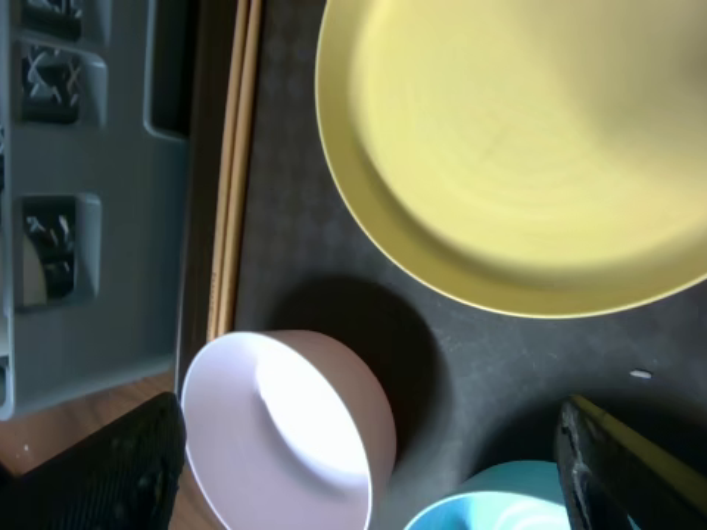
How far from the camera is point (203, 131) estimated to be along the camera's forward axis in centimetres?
27.9

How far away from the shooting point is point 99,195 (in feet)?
0.842

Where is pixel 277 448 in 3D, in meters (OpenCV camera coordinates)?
(-0.044, 0.108, 0.282)

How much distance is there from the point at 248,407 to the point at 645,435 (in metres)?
0.202

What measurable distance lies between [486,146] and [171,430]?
0.160 meters

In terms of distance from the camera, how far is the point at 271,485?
27.0 centimetres

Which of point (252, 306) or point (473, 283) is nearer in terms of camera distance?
point (473, 283)

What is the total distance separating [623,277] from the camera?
0.170m

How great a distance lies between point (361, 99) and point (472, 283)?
0.098 meters

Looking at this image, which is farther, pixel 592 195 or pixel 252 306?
pixel 252 306

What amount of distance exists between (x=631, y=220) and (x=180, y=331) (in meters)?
0.263

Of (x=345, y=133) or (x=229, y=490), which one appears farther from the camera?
(x=229, y=490)

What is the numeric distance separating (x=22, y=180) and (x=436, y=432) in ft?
0.754

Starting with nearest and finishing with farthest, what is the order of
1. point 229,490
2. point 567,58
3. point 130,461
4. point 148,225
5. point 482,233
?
point 130,461, point 567,58, point 482,233, point 229,490, point 148,225

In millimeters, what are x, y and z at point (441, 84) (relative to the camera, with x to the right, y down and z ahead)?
(37, -77, 202)

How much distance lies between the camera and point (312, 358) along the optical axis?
210 millimetres

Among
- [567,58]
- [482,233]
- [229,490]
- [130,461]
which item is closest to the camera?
[130,461]

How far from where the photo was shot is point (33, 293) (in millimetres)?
249

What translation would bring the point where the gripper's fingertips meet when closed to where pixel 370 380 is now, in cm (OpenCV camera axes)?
(0.6, 2.1, 13.6)

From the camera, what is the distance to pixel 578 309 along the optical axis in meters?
0.171

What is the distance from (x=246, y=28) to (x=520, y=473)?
0.252m

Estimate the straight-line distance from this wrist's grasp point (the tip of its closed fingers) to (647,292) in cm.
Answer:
11.9

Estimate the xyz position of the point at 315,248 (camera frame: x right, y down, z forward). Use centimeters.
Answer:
(-1.9, -0.9, 25.3)

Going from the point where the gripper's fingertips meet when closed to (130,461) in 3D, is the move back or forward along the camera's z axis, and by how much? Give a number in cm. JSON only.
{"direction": "back", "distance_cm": 1.9}

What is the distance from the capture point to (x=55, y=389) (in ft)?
0.892

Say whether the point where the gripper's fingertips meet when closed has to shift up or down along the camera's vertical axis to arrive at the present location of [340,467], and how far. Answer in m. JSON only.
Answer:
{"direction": "down", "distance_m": 0.077}

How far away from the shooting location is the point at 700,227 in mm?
157
